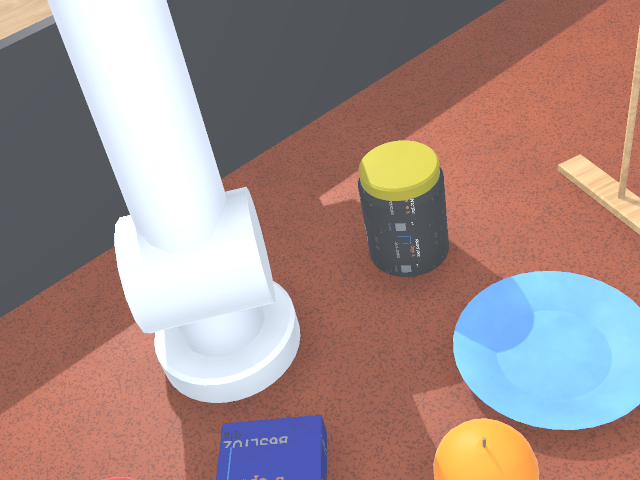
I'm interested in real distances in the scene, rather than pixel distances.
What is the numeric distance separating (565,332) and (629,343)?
2.10 inches

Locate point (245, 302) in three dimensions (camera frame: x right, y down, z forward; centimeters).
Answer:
(-6.1, 5.1, 62.3)

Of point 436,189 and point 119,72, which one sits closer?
point 119,72

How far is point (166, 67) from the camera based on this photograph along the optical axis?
53.6 cm

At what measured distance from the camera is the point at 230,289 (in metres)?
0.608

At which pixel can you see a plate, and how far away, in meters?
(552, 350), 0.658 meters

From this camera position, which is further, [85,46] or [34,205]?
[34,205]

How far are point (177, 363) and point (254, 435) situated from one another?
0.352 ft

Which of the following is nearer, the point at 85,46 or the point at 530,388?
the point at 85,46

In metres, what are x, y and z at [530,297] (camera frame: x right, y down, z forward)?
(0.193, 0.053, 0.697)

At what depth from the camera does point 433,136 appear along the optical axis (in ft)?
2.992

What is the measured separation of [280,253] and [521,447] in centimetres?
35.7

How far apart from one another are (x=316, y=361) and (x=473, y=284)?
0.170m

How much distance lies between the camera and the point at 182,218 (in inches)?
22.96

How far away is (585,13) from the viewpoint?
1.055m

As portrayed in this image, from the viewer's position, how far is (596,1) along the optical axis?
1073 millimetres

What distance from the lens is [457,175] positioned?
0.853 meters

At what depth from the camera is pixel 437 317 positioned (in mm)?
711
